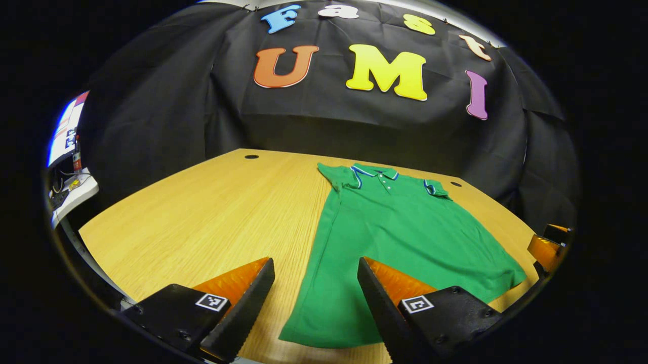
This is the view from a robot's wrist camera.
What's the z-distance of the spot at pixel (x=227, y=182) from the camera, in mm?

374 millimeters.

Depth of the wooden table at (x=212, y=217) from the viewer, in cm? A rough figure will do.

25 centimeters.

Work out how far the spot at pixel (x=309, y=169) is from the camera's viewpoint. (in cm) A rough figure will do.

52 centimeters.

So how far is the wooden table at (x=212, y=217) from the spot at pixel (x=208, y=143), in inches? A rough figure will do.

26 inches.

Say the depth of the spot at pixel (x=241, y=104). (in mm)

620 millimeters.

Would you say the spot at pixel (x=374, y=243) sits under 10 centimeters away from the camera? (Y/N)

N.

